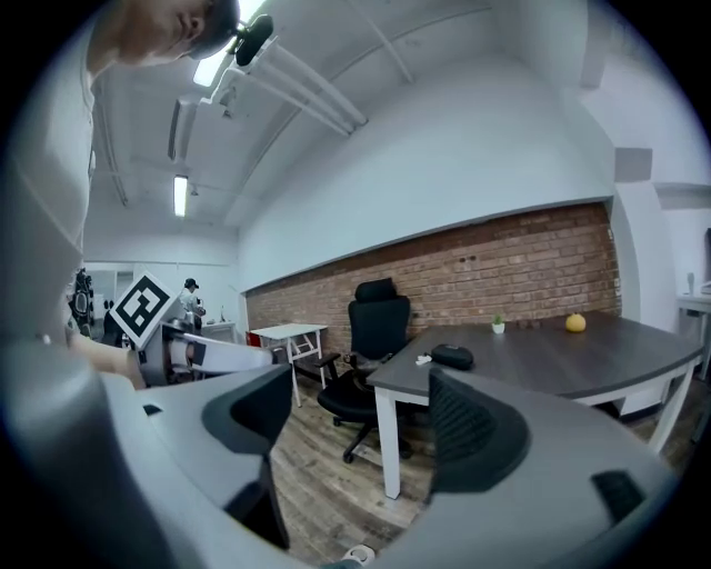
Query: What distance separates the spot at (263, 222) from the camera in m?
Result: Looks like 2.68 meters.
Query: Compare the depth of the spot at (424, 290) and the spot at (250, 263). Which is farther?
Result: That's the spot at (250, 263).
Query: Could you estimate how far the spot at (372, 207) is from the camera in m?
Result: I'd estimate 1.30 meters.
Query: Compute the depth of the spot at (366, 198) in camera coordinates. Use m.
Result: 1.34 meters or so.
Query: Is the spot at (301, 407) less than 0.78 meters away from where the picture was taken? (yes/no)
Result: no
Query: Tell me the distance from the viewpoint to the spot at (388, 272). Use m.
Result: The spot at (388, 272) sits about 1.37 meters away.
